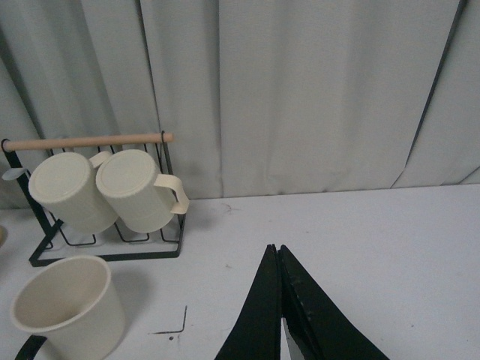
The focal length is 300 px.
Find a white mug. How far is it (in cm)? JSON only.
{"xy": [62, 181], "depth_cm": 35.9}
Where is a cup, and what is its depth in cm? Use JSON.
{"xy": [130, 181], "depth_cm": 36.5}
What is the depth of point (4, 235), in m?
0.514
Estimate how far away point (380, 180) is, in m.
0.578
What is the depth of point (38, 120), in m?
0.457
